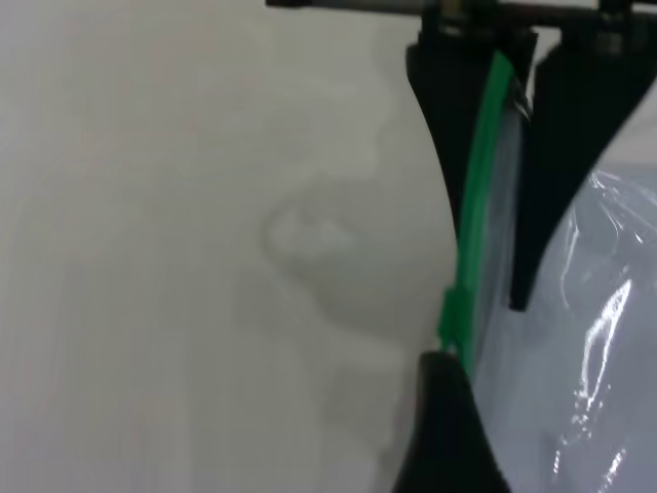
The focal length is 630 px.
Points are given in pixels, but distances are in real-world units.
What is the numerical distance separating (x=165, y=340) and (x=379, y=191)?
12.7 centimetres

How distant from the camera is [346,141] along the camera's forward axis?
0.334 metres

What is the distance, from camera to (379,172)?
32.4 centimetres

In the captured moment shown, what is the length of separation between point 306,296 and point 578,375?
125 mm

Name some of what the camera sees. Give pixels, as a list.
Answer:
- slider (457,309)

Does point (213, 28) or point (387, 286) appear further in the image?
point (213, 28)

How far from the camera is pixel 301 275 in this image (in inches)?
11.87

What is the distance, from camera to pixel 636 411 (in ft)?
0.865

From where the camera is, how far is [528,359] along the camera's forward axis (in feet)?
0.903

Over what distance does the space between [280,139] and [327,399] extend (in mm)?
143

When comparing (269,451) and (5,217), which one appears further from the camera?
(5,217)

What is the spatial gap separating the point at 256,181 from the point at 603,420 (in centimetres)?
19.7

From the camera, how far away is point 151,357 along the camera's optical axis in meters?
0.292

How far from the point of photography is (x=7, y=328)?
305mm

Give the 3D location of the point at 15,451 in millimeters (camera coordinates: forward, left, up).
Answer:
(280, 141, -87)

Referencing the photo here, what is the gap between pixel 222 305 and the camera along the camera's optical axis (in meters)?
0.299

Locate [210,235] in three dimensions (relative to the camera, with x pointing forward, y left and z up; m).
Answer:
(0.315, 0.062, 0.009)
